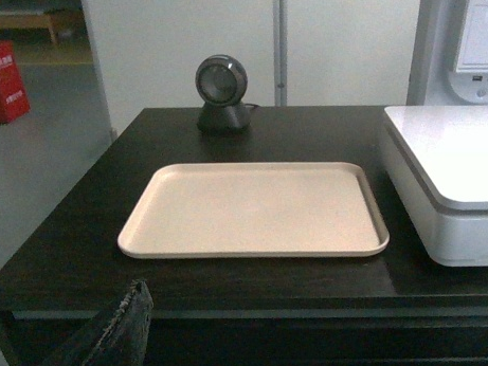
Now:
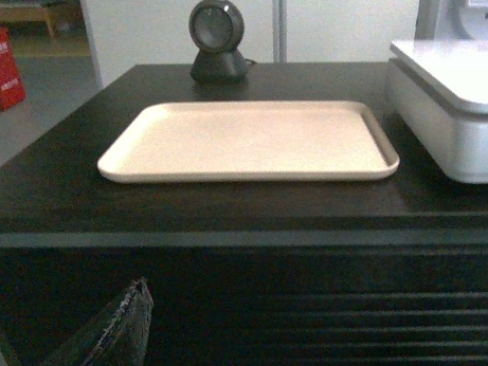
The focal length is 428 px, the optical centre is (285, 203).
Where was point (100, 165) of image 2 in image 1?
[119, 241]
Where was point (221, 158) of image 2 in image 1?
[228, 228]
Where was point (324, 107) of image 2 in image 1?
[322, 166]
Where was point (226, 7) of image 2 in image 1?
[229, 65]
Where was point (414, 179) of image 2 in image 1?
[401, 250]
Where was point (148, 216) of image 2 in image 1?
[165, 296]
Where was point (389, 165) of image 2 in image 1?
[380, 242]
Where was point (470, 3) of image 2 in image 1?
[458, 70]
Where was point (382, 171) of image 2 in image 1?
[374, 250]
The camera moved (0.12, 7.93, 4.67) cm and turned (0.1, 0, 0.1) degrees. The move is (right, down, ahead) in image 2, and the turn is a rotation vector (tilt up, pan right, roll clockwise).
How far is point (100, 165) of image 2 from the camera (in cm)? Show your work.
Same point in image 1: (119, 241)
Lens distortion: small
Corrected for the turn = (119, 241) rotated by (-0.1, 0, -0.1) degrees = (119, 242)
Parallax in y = 242 − 165 = 77 px
Pixels from centre = 242 − 203 = 39 px
Depth = (focal length × move down − pixels from centre × move ahead) / parallax = (428 × 7.93 − 39 × 4.67) / 77 = (3394.04 − 182.13) / 77 = 3211.91 / 77 = 41.7 cm
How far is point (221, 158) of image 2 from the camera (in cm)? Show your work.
Same point in image 1: (228, 228)
Lens distortion: small
Corrected for the turn = (228, 228) rotated by (-0.1, 0, -0.1) degrees = (228, 229)
Parallax in y = 229 − 158 = 71 px
Pixels from centre = 229 − 203 = 26 px
Depth = (focal length × move down − pixels from centre × move ahead) / parallax = (428 × 7.93 − 26 × 4.67) / 71 = (3394.04 − 121.42) / 71 = 3272.62 / 71 = 46.1 cm
